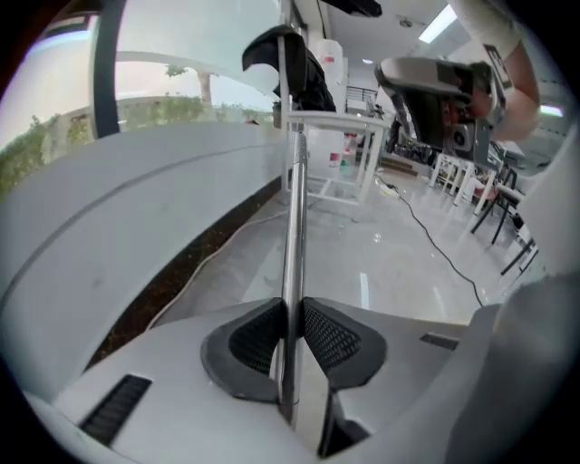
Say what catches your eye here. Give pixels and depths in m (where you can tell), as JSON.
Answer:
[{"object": "white rack", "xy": [341, 119], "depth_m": 0.455}, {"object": "black jacket", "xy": [296, 62]}]

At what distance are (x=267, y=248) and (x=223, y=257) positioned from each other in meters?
0.168

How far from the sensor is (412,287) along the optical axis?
1.203ft

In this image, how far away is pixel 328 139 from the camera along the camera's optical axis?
3.307 ft

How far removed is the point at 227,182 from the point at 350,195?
0.888 metres

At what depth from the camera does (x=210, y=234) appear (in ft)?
1.521

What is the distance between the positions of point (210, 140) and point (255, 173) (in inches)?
12.86

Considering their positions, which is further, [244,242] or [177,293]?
[244,242]

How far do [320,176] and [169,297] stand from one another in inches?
50.50

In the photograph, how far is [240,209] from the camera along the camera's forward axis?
0.621m

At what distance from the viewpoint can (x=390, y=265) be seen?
45.0cm

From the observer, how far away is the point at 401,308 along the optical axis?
31.3cm

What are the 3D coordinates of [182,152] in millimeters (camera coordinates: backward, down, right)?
(-282, -214, -293)

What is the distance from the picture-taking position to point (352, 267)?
0.453 metres

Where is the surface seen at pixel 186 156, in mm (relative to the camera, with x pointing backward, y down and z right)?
(-297, -210, -291)

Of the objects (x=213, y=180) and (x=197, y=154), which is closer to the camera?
(x=197, y=154)

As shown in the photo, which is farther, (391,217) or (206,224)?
(391,217)

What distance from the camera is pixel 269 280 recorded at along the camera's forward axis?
0.402 m
